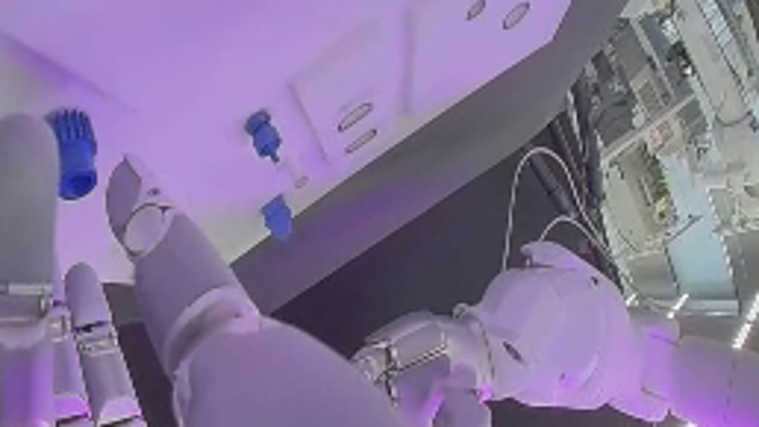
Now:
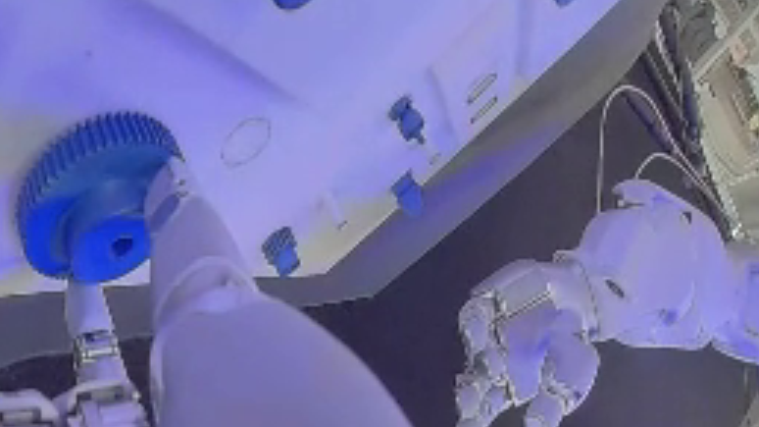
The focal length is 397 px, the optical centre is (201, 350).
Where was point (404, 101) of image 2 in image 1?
[261, 116]
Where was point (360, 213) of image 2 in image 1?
[225, 232]
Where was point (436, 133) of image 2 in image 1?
[302, 157]
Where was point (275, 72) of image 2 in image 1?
[65, 55]
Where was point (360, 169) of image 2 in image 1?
[214, 183]
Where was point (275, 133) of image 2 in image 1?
[93, 129]
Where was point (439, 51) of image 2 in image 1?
[299, 64]
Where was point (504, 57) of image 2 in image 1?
[383, 87]
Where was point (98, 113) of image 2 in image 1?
out of view
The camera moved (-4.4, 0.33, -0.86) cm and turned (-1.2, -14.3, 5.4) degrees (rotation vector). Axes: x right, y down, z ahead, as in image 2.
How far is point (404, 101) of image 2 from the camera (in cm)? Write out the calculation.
In image 1: (261, 116)
Lens distortion: too large to triangulate
Depth ≈ 17.8 cm
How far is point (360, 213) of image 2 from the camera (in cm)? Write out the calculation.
In image 1: (225, 232)
Lens distortion: too large to triangulate
Depth ≈ 30.1 cm
